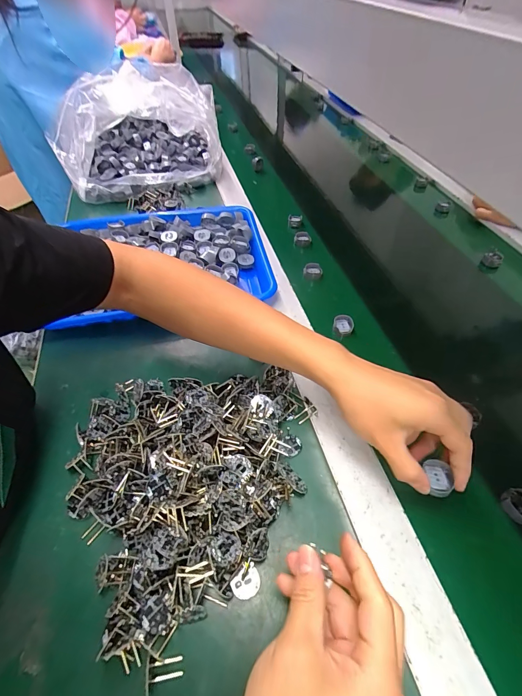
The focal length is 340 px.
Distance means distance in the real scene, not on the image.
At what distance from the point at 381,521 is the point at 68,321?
0.411 m

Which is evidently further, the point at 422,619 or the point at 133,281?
the point at 133,281

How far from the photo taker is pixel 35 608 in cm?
26.0

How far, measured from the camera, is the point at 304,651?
0.181 meters

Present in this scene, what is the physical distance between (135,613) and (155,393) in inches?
7.25

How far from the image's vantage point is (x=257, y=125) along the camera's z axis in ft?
4.286

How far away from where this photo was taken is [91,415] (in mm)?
350

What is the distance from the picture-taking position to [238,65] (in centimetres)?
210.0

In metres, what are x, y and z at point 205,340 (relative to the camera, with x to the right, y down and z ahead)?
(-0.058, -0.008, 0.347)

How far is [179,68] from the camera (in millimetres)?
728

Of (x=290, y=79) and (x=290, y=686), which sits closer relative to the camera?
(x=290, y=686)

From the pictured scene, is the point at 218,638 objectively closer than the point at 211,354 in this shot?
Yes

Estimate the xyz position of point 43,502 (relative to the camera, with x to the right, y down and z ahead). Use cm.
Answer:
(-19.9, 14.1, 30.6)

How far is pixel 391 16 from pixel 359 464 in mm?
1009

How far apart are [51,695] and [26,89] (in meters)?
1.197

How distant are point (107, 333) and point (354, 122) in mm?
901

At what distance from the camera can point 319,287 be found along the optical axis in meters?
0.587

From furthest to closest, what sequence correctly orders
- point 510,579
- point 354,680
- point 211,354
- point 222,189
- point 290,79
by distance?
point 290,79, point 222,189, point 211,354, point 510,579, point 354,680

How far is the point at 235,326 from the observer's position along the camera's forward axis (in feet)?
1.033

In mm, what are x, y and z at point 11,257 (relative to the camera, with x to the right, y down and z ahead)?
(-182, -66, 245)

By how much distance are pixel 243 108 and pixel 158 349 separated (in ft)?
4.610

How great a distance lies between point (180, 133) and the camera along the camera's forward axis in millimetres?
726

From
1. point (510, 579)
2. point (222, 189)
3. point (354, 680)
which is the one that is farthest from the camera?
point (222, 189)
